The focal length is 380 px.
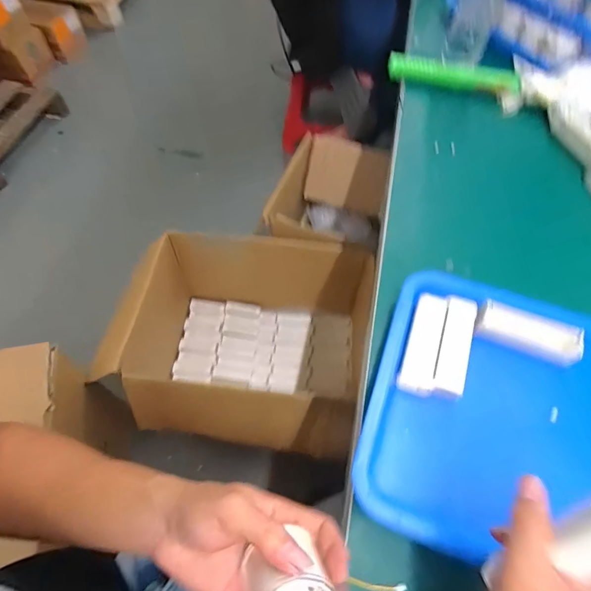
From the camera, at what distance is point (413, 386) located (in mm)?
395

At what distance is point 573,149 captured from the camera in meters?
0.577

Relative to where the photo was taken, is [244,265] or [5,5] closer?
[244,265]

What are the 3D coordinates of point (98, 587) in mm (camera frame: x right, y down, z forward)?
(-192, 284, 373)

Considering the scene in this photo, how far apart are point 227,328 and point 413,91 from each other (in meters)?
0.727

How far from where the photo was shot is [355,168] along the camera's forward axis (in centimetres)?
108.2

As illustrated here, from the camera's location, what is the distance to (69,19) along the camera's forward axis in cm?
192.3

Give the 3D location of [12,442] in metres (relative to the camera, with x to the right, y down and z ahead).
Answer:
(-0.254, 0.132, 0.343)

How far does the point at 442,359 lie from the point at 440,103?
0.506m

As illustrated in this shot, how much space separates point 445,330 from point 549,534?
0.219m

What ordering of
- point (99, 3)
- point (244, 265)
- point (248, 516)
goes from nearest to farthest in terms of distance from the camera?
point (248, 516), point (244, 265), point (99, 3)

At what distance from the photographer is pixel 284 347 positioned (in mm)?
1087

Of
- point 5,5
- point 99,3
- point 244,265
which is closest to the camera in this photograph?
point 244,265

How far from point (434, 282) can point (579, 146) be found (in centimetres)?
36.2

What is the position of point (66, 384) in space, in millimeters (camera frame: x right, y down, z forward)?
(-473, 185, 790)

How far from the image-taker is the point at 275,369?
3.457 feet

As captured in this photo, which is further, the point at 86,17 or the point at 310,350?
the point at 86,17

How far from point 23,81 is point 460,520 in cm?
222.1

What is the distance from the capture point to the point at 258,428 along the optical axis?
71.5 cm

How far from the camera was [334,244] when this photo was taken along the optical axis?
2.873 ft

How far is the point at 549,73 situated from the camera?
629 mm

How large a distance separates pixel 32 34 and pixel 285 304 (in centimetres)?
184.6
